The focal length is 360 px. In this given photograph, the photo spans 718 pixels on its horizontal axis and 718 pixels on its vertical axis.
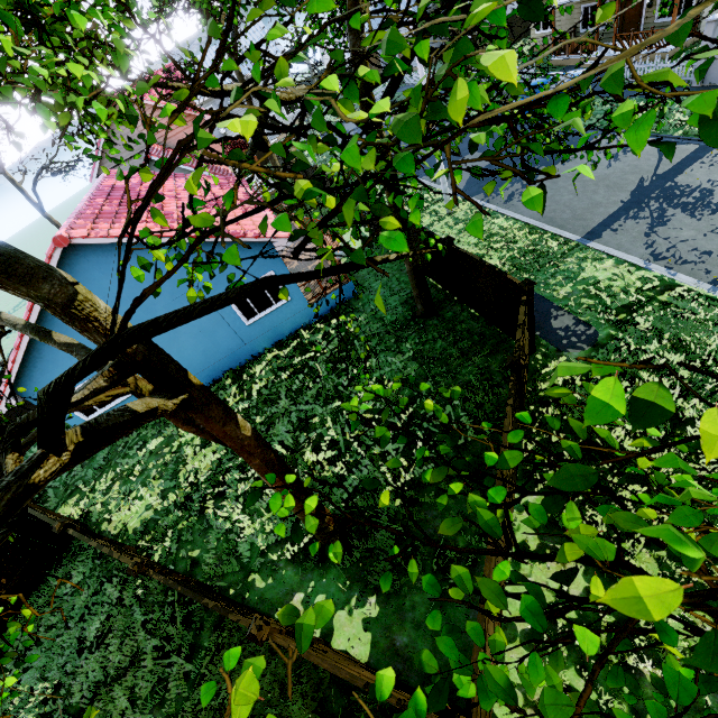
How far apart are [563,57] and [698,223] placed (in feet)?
67.0

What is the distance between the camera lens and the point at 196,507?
1082 centimetres

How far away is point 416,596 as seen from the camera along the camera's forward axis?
7.48m

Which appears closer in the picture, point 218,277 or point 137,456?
point 218,277

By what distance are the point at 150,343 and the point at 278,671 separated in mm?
7238

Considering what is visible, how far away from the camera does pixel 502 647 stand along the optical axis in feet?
5.61

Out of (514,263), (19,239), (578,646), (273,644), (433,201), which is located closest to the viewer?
(273,644)

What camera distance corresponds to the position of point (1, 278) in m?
2.87

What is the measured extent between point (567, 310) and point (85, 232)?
47.0 feet

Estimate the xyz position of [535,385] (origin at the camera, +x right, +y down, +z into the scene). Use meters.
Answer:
(4.72, 0.70, 9.59)

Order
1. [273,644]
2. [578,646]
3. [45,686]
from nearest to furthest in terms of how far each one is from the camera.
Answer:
[273,644], [578,646], [45,686]

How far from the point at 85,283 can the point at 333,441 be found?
9090mm

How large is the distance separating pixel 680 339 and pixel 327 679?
37.0ft

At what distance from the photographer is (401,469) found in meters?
9.26

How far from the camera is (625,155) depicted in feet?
50.0

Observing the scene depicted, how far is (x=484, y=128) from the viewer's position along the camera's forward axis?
238 cm

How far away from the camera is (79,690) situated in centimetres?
853

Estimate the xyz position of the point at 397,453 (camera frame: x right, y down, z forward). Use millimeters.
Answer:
(1077, 2639, 9992)

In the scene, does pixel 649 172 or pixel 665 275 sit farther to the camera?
pixel 649 172

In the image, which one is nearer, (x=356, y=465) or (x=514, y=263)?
(x=356, y=465)

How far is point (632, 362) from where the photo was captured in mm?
8898

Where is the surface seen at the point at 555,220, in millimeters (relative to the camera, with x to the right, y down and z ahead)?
(7738, -5445, 14109)

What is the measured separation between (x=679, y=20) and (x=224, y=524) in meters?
11.6
